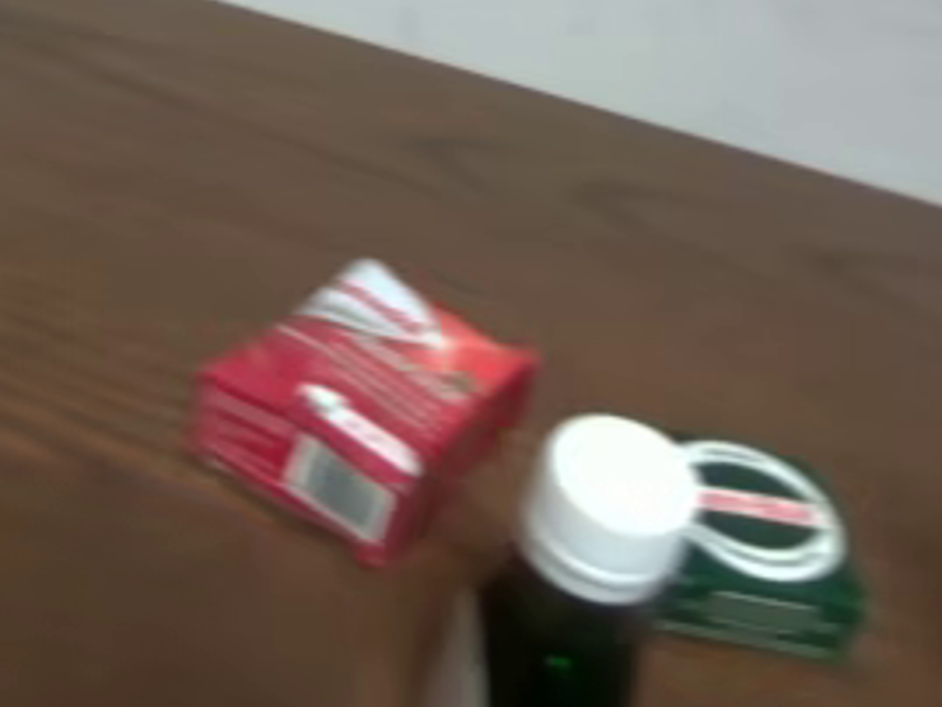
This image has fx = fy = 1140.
### With col = int(2 * x / width), which index would the green packet at pixel (765, 589) get, column 1 or column 0?
Column 1

### In the camera view, does sliding the green packet at pixel (765, 589) toward the bottle at pixel (530, 687) mean moving it left or right?
Left

### Under the rule 'ignore the green packet at pixel (765, 589) unless it is the farther of it and the bottle at pixel (530, 687) from the lens', is the green packet at pixel (765, 589) ignored?
No

